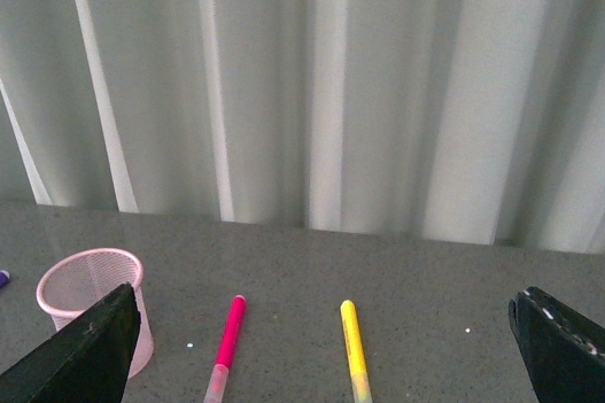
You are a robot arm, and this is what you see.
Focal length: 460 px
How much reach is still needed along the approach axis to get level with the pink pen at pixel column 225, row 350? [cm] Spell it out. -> Twenty-four centimetres.
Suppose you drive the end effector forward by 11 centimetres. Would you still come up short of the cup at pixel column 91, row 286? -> Yes.
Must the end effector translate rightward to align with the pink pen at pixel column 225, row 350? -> No.
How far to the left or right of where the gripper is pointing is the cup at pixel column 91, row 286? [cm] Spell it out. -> Left: nineteen centimetres.
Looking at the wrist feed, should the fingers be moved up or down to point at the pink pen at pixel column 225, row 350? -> Down.
